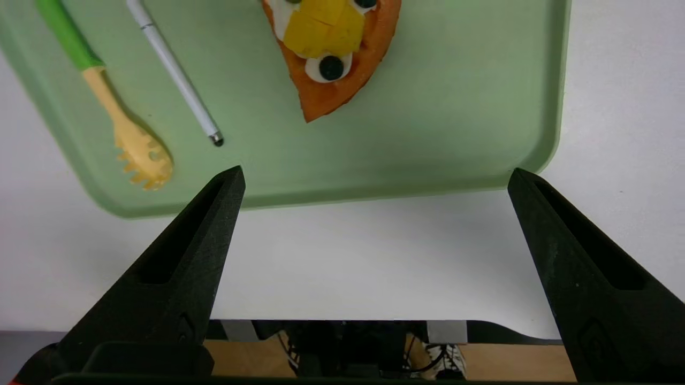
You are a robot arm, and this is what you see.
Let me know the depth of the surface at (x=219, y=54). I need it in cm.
24.0 cm
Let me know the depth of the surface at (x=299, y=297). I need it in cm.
34.0 cm
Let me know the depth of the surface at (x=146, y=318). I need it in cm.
6.4 cm
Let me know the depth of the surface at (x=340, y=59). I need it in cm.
18.2 cm
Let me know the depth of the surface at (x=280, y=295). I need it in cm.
34.4 cm
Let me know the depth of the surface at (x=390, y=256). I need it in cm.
29.6 cm
